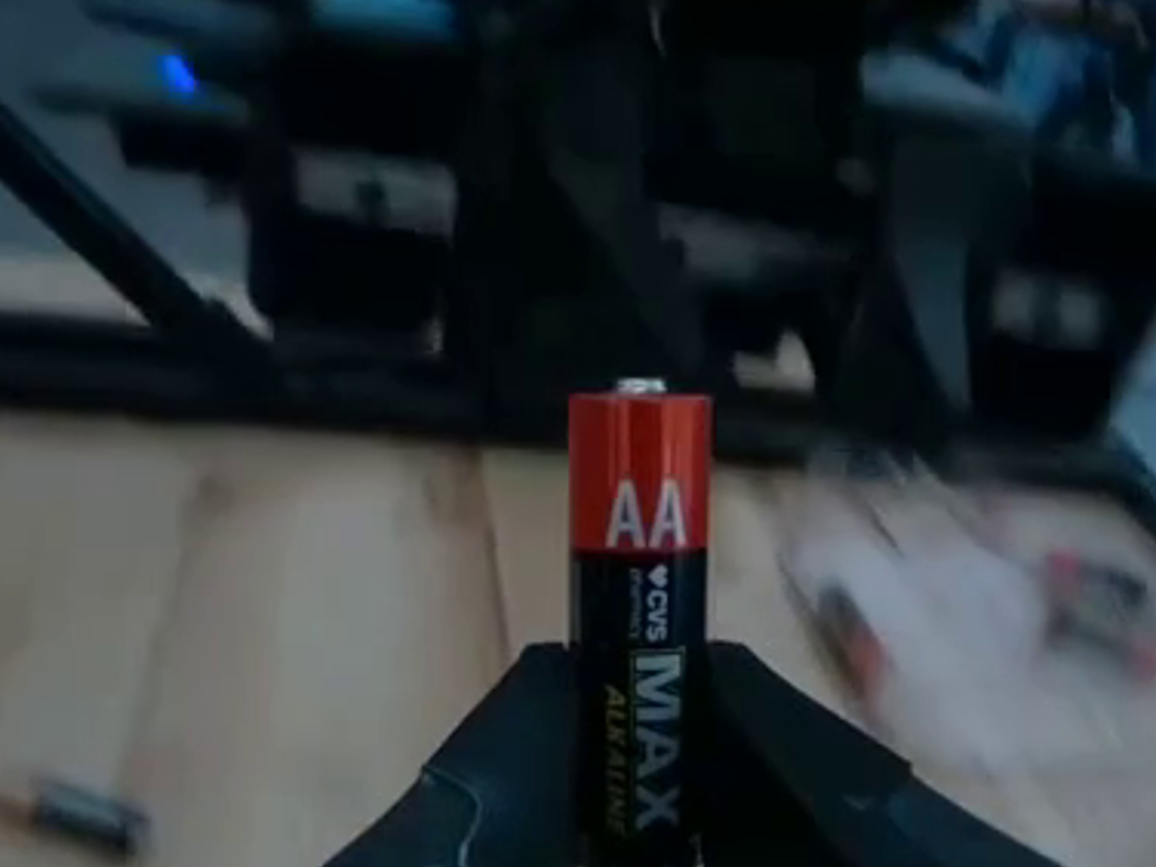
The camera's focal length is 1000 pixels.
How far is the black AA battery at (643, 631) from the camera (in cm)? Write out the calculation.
Actual span ≈ 1.3 cm
Endpoints: (570, 631), (705, 631)
Apparent span = 705 − 570 = 135 px
Distance from the camera = focal length × actual span ÷ apparent span = 1000 × 1.3 ÷ 135 = 9.6 cm
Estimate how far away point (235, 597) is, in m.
0.404
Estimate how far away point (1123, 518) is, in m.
0.581
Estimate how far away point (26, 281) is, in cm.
57.4
